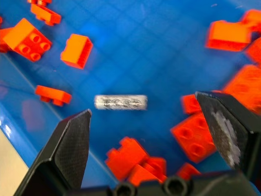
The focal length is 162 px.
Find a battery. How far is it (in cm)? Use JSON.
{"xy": [120, 103], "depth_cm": 14.3}
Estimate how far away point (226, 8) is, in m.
0.162
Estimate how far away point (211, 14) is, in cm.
16.5
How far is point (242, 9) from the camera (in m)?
0.157
